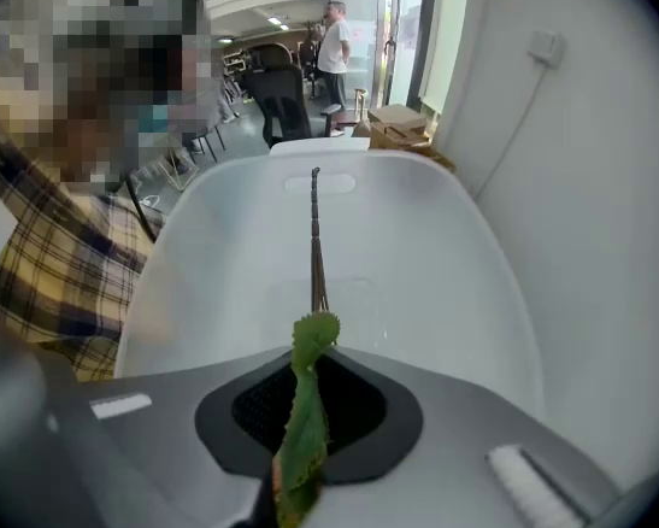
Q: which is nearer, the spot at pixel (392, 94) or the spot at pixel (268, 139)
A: the spot at pixel (268, 139)
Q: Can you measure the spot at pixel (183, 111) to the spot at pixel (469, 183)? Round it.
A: 269 cm
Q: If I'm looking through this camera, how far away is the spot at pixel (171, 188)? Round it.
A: 174 cm
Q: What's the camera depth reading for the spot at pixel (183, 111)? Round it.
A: 131 cm
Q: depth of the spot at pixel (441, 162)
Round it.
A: 46 cm
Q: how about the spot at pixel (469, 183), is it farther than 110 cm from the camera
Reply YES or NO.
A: NO
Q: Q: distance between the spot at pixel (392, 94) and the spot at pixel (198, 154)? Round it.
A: 279 cm
